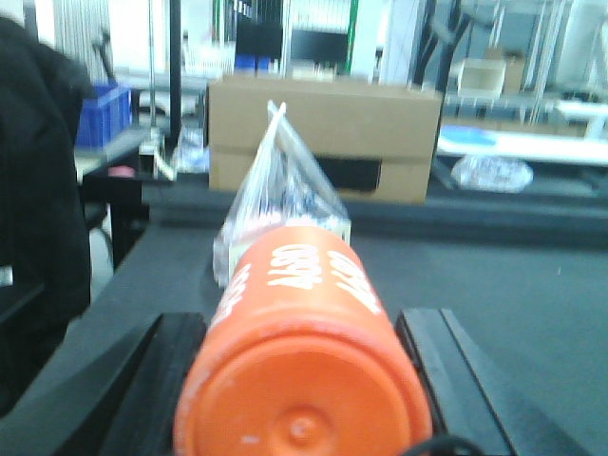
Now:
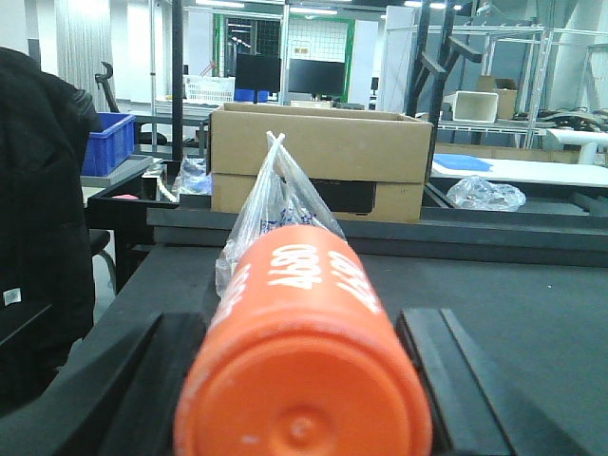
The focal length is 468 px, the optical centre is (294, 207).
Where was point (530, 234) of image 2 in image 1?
[540, 216]
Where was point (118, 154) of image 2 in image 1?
[114, 125]
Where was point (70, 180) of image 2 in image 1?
[63, 156]
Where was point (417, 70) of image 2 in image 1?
[424, 40]
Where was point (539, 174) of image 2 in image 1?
[546, 150]
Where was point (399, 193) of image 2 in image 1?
[405, 170]
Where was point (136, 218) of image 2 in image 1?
[131, 196]
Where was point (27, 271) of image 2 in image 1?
[19, 249]
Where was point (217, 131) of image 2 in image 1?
[214, 105]
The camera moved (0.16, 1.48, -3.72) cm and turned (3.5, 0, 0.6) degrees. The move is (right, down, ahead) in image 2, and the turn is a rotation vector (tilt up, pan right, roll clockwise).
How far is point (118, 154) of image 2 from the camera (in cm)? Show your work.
Same point in image 1: (114, 125)
Lens distortion: small
Corrected for the turn = (114, 125) rotated by (-3.5, 0, -0.6) degrees = (115, 156)
Disparity in x = 115 - 118 = -3 px, too small to triangulate
Depth ≈ 160.6 cm
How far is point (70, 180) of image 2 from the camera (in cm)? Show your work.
Same point in image 1: (63, 156)
Lens distortion: small
Corrected for the turn = (63, 156) rotated by (-3.5, 0, -0.6) degrees = (64, 187)
Disparity in y = 187 - 180 = 7 px, too small to triangulate
Depth ≈ 101.2 cm
